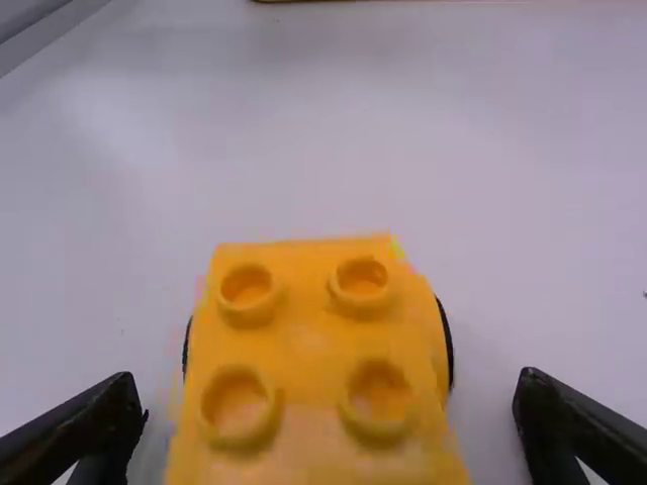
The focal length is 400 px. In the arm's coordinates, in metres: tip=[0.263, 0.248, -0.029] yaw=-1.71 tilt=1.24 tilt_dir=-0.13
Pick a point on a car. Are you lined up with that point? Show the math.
Car: at (308, 345)
Where the gripper would land if lowered vertically: (327, 392)
Error right in the image ≈ -0.003 m
Error up in the image ≈ -0.003 m
Image right, in the arm's axes = (cos(yaw), sin(yaw)) = (cos(-1.71), sin(-1.71)) = (-0.139, -0.990)
Image up, in the arm's axes = (-sin(yaw), cos(yaw)) = (0.990, -0.139)
Move = error right × image right + error up × image up = -0.003 × (-0.139, -0.990) + (-0.003) × (0.990, -0.139) = (-0.003, 0.003) m
Goal = tip + move = (0.263, 0.248) + (-0.003, 0.003) = (0.260, 0.251) m
Distance to move = √((-0.003)² + 0.003²) = 0.004 m
Lined up (within 0.02 m)? 0.004 < 0.02, so yes
